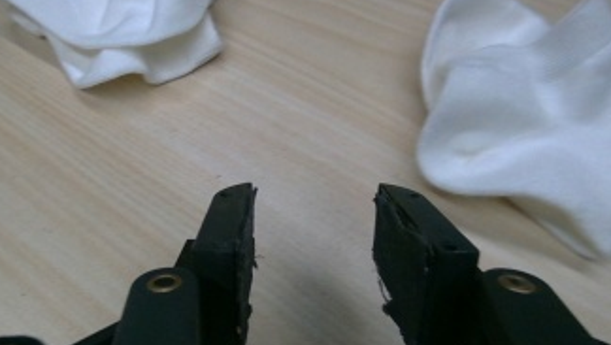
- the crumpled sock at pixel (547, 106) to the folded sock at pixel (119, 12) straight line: 6.6 in
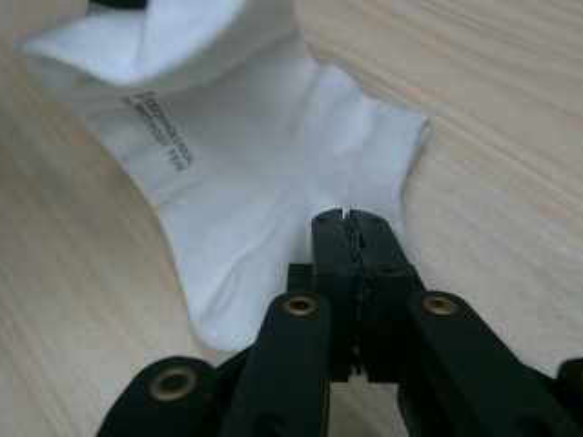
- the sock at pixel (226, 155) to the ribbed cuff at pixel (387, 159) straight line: 1.8 in
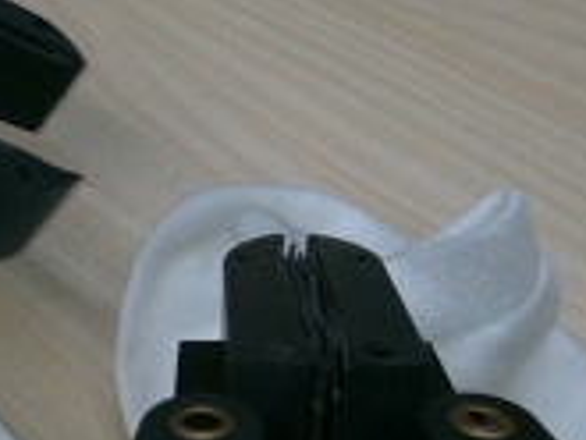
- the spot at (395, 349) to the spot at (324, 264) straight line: 0.9 in
